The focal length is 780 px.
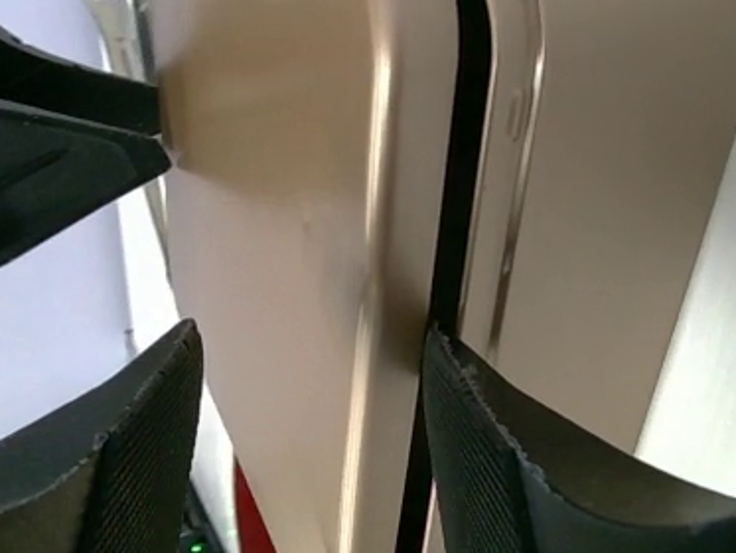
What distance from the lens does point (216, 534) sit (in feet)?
2.223

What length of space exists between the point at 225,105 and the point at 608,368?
11.4 centimetres

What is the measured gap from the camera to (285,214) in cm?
16.9

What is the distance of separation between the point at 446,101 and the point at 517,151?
16 millimetres

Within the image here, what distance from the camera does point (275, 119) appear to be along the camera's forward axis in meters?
0.164

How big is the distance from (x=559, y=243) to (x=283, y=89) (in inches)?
2.47

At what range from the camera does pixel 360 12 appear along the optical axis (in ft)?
0.387

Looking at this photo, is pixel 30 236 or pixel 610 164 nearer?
pixel 610 164

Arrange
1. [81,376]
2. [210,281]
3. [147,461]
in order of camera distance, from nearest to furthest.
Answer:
1. [147,461]
2. [210,281]
3. [81,376]

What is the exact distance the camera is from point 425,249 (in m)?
0.132

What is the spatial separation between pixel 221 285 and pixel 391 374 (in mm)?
108

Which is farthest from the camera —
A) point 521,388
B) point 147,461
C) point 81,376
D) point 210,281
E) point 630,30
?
point 81,376

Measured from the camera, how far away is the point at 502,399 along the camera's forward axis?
10.4 cm

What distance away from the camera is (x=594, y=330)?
15.9 centimetres

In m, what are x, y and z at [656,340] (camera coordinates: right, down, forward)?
(0.063, 0.014, 0.173)

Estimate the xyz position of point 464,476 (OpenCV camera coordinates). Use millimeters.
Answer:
(13, 27, 105)

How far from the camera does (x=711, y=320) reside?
0.165 meters

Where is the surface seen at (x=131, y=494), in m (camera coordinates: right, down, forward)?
(-0.028, 0.026, 0.091)

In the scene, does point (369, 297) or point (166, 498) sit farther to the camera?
point (369, 297)

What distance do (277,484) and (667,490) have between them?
0.152 metres

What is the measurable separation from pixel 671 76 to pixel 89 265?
792 millimetres

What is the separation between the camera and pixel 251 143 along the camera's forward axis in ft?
0.602

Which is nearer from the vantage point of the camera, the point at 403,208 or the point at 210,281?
the point at 403,208
